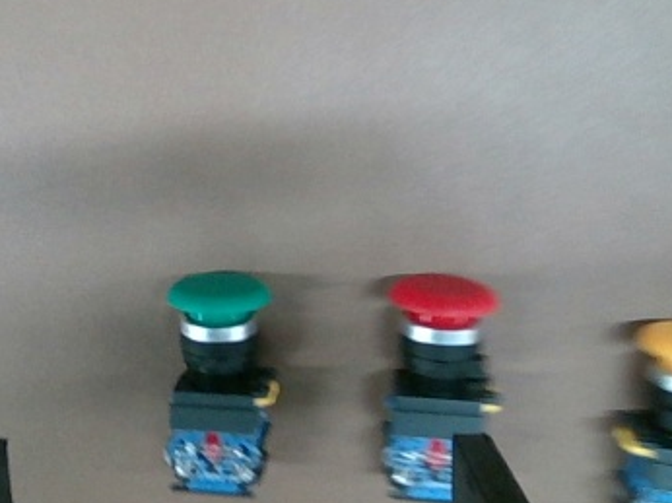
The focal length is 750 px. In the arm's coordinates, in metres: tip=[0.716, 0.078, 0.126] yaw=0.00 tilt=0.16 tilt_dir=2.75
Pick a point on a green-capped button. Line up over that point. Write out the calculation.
Green-capped button: at (222, 298)
Where the gripper would land: (300, 310)
Gap right in the image ≈ -0.024 m
Gap up in the image ≈ 0.011 m
Image right, in the arm's axes = (cos(yaw), sin(yaw)) = (cos(0.00), sin(0.00)) = (1.000, 0.000)
Image up, in the arm's axes = (-sin(yaw), cos(yaw)) = (0.000, 1.000)
Move = gap right * image right + gap up * image up = -0.024 * (1.000, 0.000) + 0.011 * (0.000, 1.000) = (-0.024, 0.011) m
Goal = tip + move = (0.716, 0.078) + (-0.024, 0.011) = (0.692, 0.089) m
Distance to move = sqrt((-0.024)^2 + 0.011^2) = 0.026 m
Lined up to begin with (within 0.02 m)? 0.026 >= 0.02, so no
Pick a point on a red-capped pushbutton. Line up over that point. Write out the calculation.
Red-capped pushbutton: at (437, 300)
Where the gripper would land: (300, 310)
Gap right in the image ≈ 0.051 m
Gap up in the image ≈ 0.011 m
Image right, in the arm's axes = (cos(yaw), sin(yaw)) = (cos(0.00), sin(0.00)) = (1.000, 0.000)
Image up, in the arm's axes = (-sin(yaw), cos(yaw)) = (0.000, 1.000)
Move = gap right * image right + gap up * image up = 0.051 * (1.000, 0.000) + 0.011 * (0.000, 1.000) = (0.051, 0.011) m
Goal = tip + move = (0.716, 0.078) + (0.051, 0.011) = (0.767, 0.089) m
Distance to move = sqrt(0.051^2 + 0.011^2) = 0.052 m
Lined up to begin with (within 0.02 m)? 0.052 >= 0.02, so no
